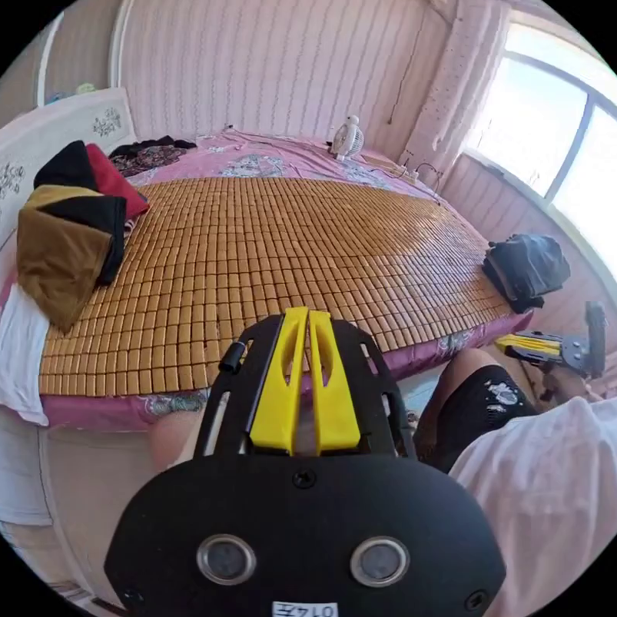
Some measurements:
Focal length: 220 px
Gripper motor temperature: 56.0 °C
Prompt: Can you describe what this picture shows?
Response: A gripper with yellow fingers is held in front of a bed covered with a brown tiled mat, with folded clothes on it and a person holding a second gripper on the right.

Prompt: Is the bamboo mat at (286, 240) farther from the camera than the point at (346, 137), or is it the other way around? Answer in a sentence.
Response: The point at (346, 137) is farther.

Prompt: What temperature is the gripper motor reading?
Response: The gripper motor temperature reads 56.0 °C.

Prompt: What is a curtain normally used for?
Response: A curtain is normally used to cover a window to block light or give privacy.

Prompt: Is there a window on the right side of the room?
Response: Yes, there is a bright window on the right.

